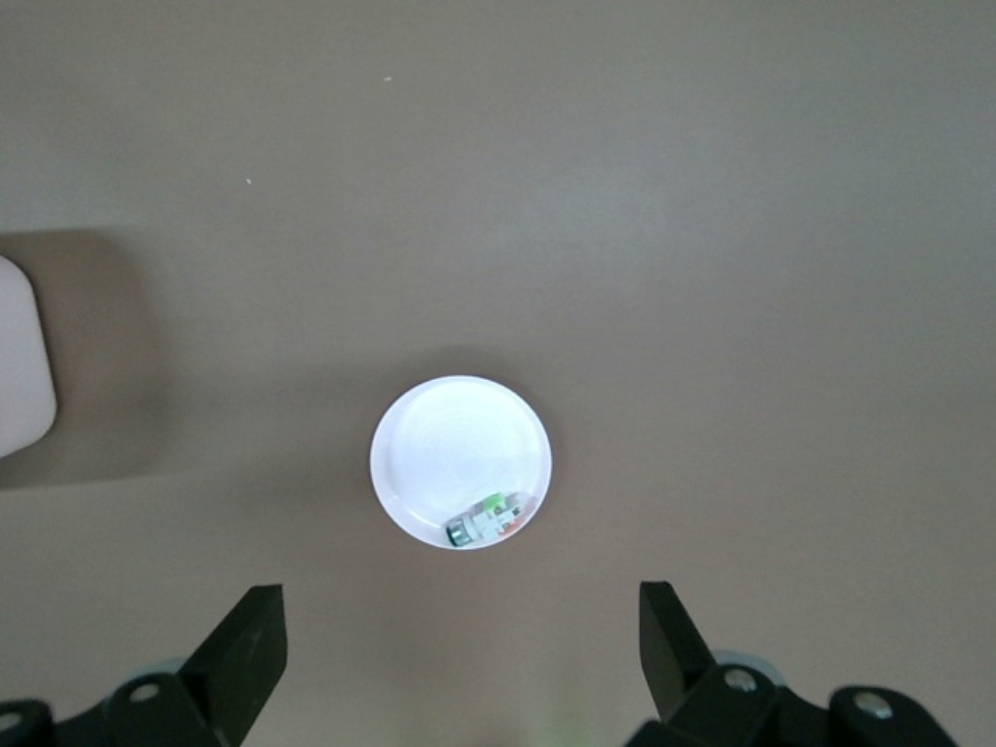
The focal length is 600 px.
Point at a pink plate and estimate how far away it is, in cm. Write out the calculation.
Location: (450, 444)
Opposite edges: (369, 462), (551, 462)
Size in the image = 551 - 369 = 182 px
Physical size ≈ 18.7 cm
Depth = focal length × physical size / size in the image = 600 × 18.7 / 182 = 61.6 cm
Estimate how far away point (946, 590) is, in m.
0.66
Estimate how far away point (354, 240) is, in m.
0.59
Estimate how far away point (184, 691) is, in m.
0.10
